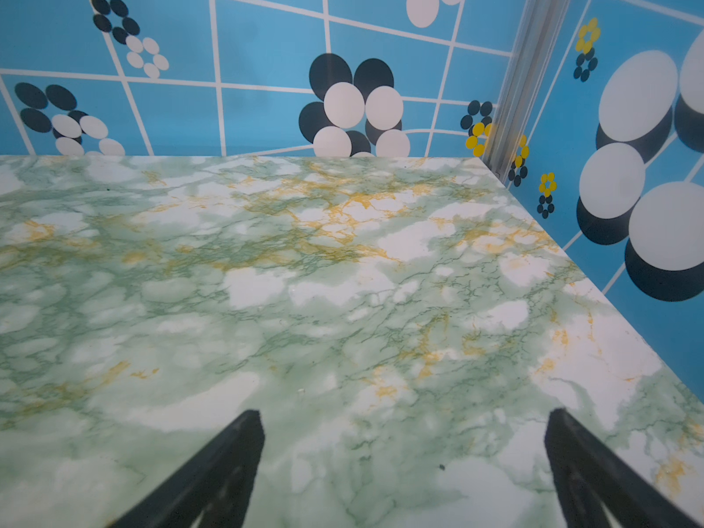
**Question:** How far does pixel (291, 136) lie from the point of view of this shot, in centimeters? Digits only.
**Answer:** 43.0

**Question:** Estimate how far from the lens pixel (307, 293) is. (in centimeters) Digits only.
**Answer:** 24.6

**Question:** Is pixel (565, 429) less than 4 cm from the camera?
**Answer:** No

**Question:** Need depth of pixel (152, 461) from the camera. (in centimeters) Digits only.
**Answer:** 17.1

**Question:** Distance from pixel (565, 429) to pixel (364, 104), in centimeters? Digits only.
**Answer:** 42.0

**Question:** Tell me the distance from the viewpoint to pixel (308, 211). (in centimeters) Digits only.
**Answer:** 32.4

